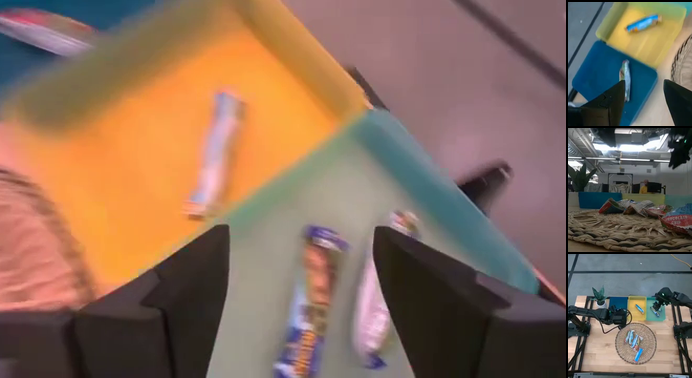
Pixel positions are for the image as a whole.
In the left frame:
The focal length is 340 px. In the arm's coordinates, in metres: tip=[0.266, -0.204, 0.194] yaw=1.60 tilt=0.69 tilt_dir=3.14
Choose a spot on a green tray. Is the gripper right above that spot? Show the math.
Green tray: pixel (410, 179)
Where the gripper would land: (277, 281)
Gap right in the picture ≈ 0.122 m
Gap up in the picture ≈ 0.089 m
Picture right, in the arm's axes = (cos(yaw), sin(yaw)) = (cos(1.60), sin(1.60)) = (-0.029, 1.000)
Picture up, in the arm's axes = (-sin(yaw), cos(yaw)) = (-1.000, -0.029)
Move = gap right · picture right + gap up · picture up = 0.122 · (-0.029, 1.000) + 0.089 · (-1.000, -0.029) = (-0.093, 0.119) m
New position = tip + move = (0.266, -0.204) + (-0.093, 0.119) = (0.173, -0.085) m
Distance to move = √((-0.093)² + 0.119²) = 0.151 m
Lined up (within 0.02 m)? 0.151 ≥ 0.02, so no
